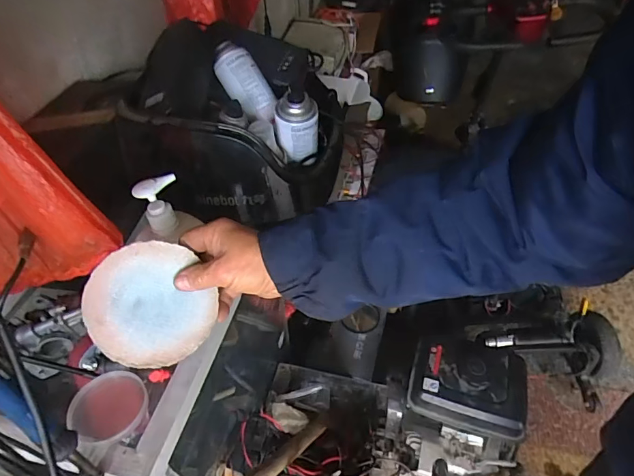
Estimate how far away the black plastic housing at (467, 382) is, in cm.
93.1
